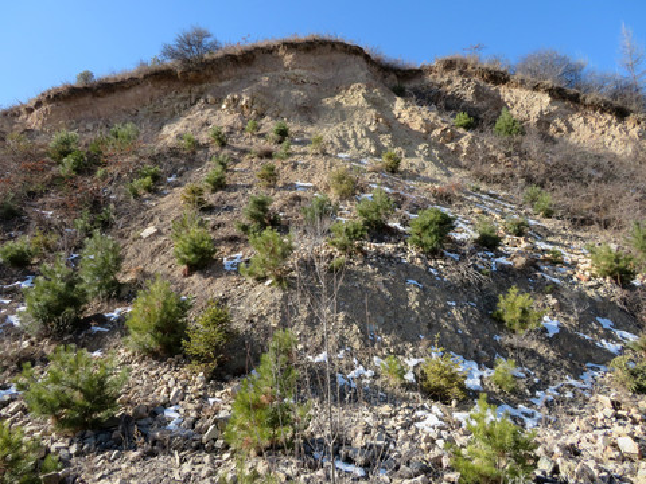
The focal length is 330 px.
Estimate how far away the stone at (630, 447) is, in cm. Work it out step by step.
Endpoints: (618, 447), (639, 447)
Real size ≈ 20.8 cm
Apparent size = 639 − 618 = 21 px
Distance from the camera = focal length × real size / apparent size = 330 × 20.8 / 21 = 326.9 cm
